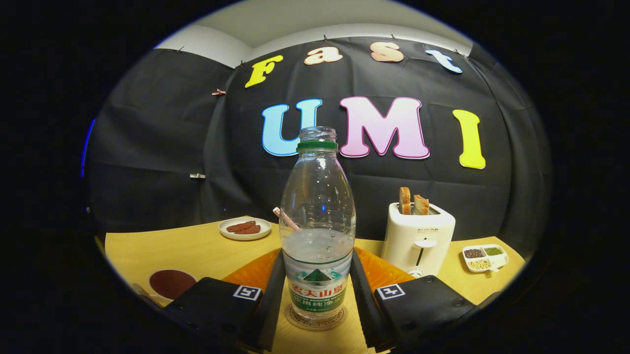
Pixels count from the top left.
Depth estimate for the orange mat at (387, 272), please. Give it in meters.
The camera is separated from the orange mat at (387, 272) by 0.089 meters.

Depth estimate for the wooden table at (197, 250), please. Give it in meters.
The camera is separated from the wooden table at (197, 250) by 0.318 meters.

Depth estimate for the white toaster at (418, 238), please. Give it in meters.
The camera is separated from the white toaster at (418, 238) by 0.188 meters.

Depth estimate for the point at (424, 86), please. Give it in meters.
The camera is separated from the point at (424, 86) by 0.451 meters.

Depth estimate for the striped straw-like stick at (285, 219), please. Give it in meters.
The camera is separated from the striped straw-like stick at (285, 219) by 0.107 meters.

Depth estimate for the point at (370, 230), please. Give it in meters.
The camera is separated from the point at (370, 230) by 0.536 meters.

